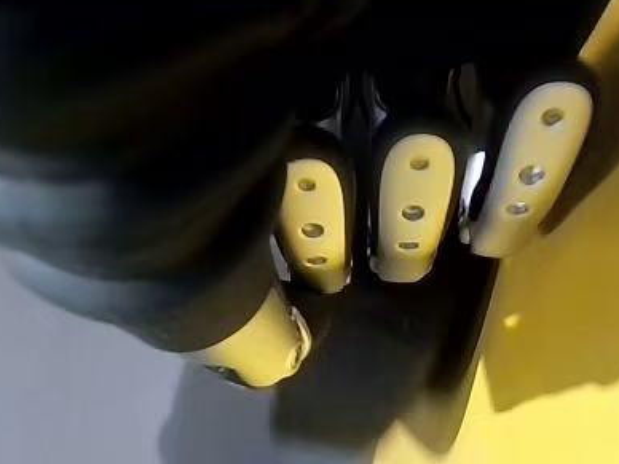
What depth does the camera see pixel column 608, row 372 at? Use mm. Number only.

80

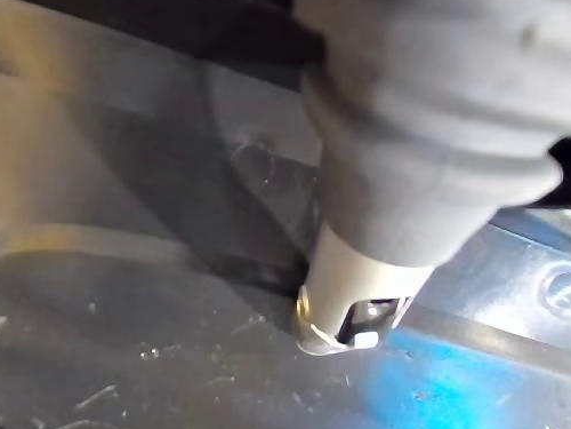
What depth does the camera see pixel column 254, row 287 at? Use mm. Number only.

118

